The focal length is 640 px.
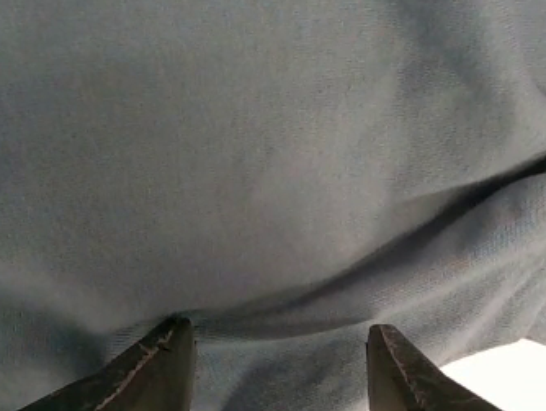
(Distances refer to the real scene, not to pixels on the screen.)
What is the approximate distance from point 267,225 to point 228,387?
0.143ft

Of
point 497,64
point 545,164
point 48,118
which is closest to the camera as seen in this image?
point 48,118

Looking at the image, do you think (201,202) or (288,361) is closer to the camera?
(201,202)

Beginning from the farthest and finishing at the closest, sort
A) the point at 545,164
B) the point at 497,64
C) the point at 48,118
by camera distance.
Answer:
the point at 545,164 → the point at 497,64 → the point at 48,118

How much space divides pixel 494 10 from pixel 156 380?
9.6 cm

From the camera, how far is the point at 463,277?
0.491 ft

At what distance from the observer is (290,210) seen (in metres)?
0.14

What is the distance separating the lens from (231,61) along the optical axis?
120 millimetres

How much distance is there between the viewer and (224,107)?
0.405 ft

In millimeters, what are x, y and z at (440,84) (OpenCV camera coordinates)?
(35, -25, 135)

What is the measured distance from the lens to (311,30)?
12.3 centimetres

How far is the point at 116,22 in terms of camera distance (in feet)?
0.36

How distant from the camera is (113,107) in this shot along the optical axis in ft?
0.38

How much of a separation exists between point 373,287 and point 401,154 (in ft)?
0.10

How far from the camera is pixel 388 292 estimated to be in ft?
0.49

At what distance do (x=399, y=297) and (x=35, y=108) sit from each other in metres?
0.09

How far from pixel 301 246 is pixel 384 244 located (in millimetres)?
22

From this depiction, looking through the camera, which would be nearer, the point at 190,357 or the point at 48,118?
the point at 48,118

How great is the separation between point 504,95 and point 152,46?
2.85 inches

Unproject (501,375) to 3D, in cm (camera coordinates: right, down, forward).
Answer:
(7.9, 5.9, 21.5)

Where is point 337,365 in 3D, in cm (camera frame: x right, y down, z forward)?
(1.6, 4.0, 15.7)

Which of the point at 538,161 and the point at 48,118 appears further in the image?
the point at 538,161

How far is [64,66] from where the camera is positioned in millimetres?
109
